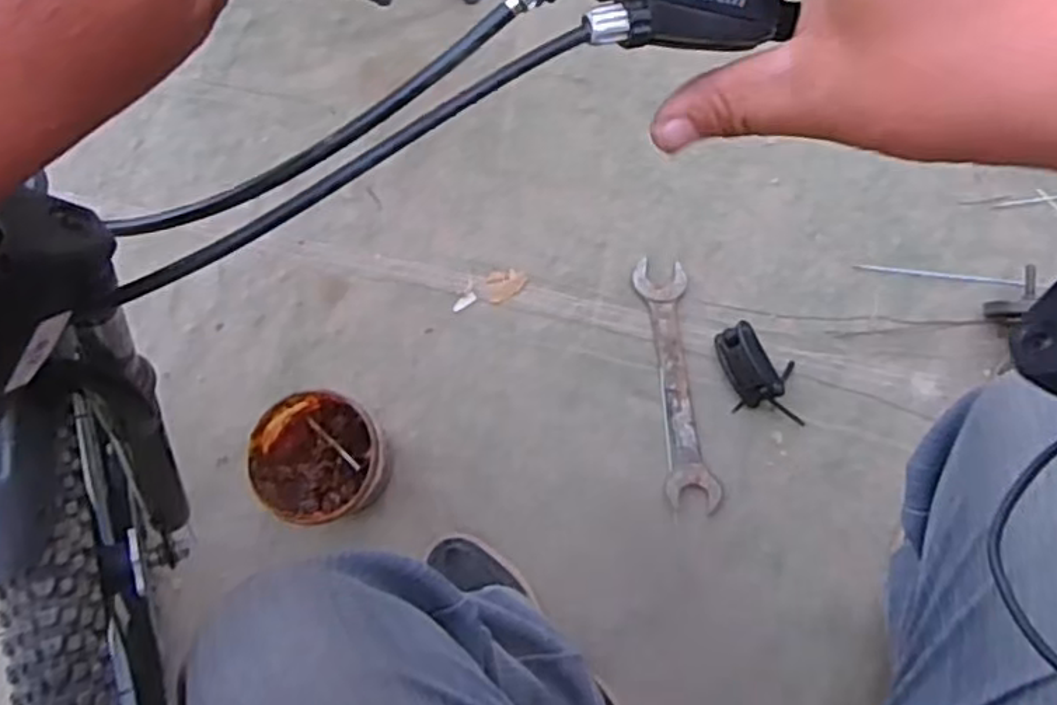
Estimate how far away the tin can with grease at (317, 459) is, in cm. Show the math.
Endpoints: (246, 459), (387, 458)
Actual size ≈ 14.9 cm
Size in the image = √((387 - 246)² + (459 - 458)²) = 141 px
Focal length ≈ 820 px
Depth = focal length × actual size / size in the image = 820 × 14.9 / 141 = 86.7 cm
